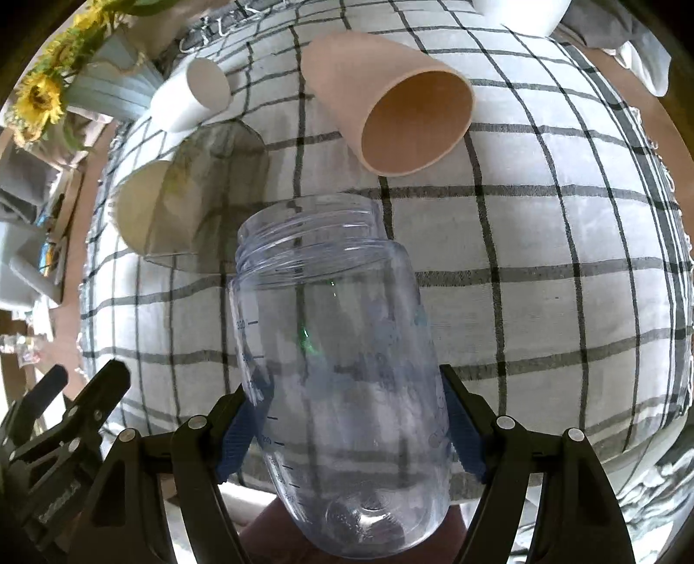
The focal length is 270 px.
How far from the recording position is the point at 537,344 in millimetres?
125

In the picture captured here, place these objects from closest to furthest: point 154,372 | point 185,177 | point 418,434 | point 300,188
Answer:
point 418,434 → point 185,177 → point 300,188 → point 154,372

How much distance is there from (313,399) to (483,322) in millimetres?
104

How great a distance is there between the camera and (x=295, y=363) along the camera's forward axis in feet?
0.251

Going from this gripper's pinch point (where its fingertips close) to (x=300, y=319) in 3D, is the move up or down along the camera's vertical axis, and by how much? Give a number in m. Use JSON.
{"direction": "up", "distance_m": 0.030}

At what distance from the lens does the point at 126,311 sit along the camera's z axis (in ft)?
0.665

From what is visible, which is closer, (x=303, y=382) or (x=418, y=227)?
(x=303, y=382)

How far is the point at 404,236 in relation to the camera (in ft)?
0.485

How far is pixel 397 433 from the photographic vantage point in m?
0.074

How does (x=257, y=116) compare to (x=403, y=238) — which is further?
(x=257, y=116)

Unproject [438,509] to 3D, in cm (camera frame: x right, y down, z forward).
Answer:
(3.3, 8.0, 7.4)

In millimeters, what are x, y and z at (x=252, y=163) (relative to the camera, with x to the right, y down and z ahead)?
(-68, -93, 160)

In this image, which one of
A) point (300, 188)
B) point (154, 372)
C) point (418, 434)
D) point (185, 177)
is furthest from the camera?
point (154, 372)

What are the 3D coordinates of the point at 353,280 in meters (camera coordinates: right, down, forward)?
(0.001, -0.005, 0.078)

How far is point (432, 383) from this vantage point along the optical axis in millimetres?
82

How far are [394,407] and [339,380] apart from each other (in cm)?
1.9

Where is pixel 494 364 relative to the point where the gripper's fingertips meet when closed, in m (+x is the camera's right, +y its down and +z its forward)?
(0.079, 0.000, 0.001)

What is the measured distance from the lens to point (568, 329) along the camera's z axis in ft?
0.394

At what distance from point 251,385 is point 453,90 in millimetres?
169

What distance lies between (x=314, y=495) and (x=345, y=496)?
11 millimetres

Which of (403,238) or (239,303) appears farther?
(403,238)

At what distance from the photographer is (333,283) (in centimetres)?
7.7

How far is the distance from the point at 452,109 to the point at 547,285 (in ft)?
0.383

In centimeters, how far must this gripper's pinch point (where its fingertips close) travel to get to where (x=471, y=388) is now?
6.8

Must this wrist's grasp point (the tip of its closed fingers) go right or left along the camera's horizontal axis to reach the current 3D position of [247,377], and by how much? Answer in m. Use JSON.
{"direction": "left", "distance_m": 0.037}

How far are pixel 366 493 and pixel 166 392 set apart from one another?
19.8 centimetres

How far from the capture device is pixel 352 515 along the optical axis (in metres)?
0.069
